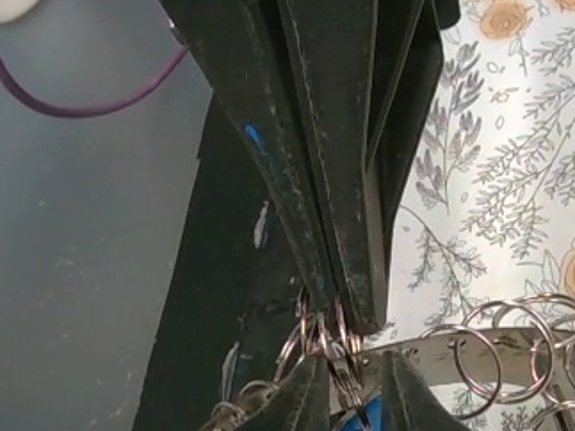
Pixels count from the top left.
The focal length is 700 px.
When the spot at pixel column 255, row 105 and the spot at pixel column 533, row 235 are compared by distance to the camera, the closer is the spot at pixel column 255, row 105.
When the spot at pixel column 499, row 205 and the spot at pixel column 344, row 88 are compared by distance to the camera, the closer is the spot at pixel column 344, row 88.
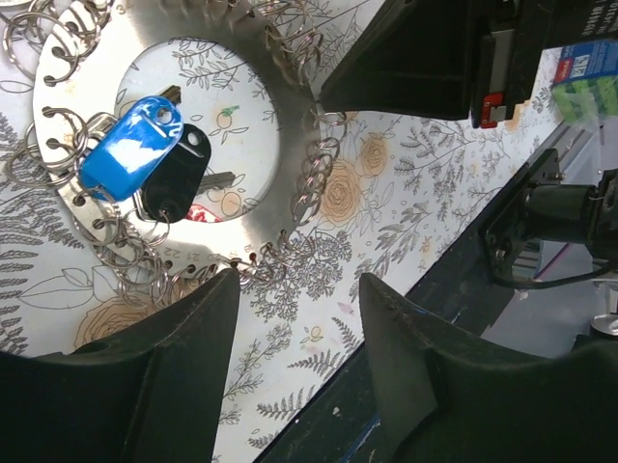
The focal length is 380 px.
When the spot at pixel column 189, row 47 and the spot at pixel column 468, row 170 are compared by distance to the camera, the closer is the spot at pixel column 189, row 47.
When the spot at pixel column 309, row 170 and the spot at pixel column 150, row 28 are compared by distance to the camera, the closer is the spot at pixel column 150, row 28.
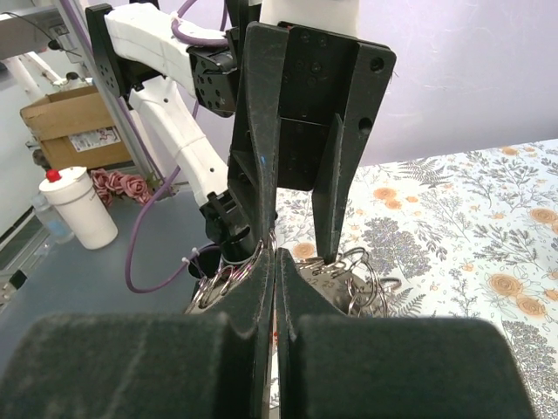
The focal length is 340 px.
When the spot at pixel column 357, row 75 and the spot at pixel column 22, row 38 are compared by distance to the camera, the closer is the spot at pixel column 357, row 75.
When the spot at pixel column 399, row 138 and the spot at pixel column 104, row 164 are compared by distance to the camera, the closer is the spot at pixel column 399, row 138.
